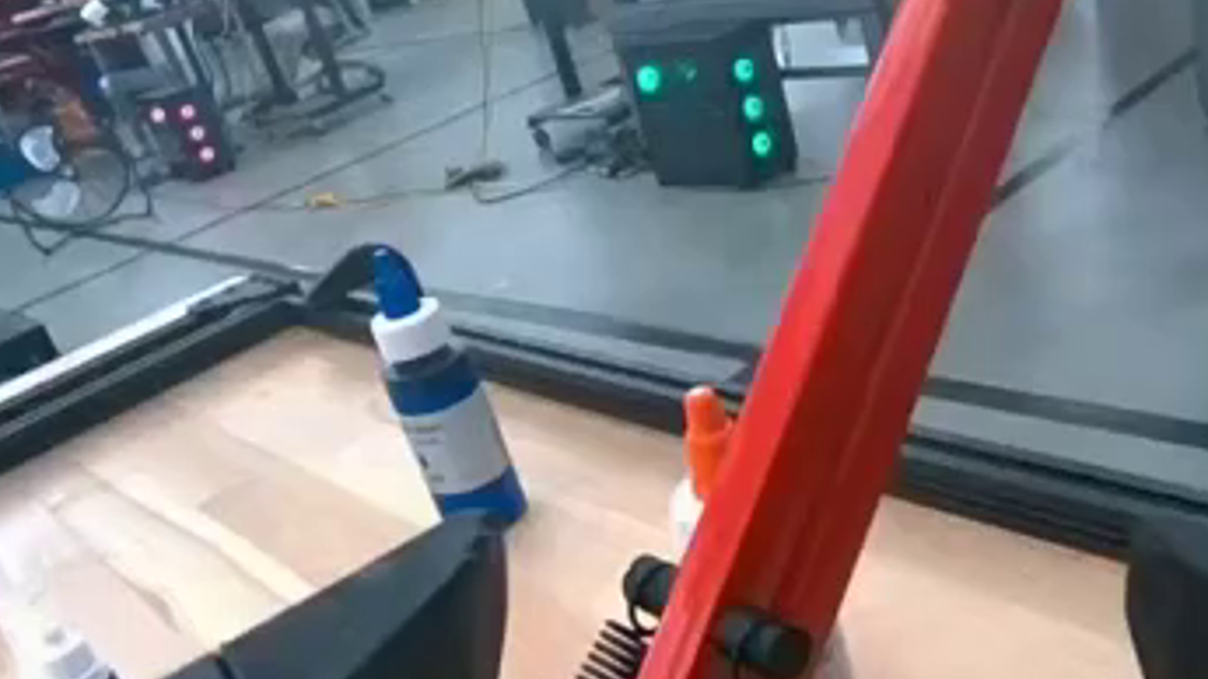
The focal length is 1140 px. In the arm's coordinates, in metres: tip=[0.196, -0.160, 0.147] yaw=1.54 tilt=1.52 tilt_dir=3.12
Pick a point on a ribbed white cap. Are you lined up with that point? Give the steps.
Ribbed white cap: at (411, 337)
Spot straight below the gripper: below the image
Gap right in the image ≈ -0.145 m
Gap up in the image ≈ 0.303 m
Image right, in the arm's axes = (cos(yaw), sin(yaw)) = (cos(1.54), sin(1.54)) = (0.031, 1.000)
Image up, in the arm's axes = (-sin(yaw), cos(yaw)) = (-1.000, 0.031)
Move = gap right × image right + gap up × image up = -0.145 × (0.031, 1.000) + 0.303 × (-1.000, 0.031) = (-0.307, -0.136) m
New position = tip + move = (0.196, -0.160) + (-0.307, -0.136) = (-0.111, -0.296) m
Distance to move = √((-0.307)² + (-0.136)²) = 0.336 m
Lined up (within 0.02 m)? 0.336 ≥ 0.02, so no
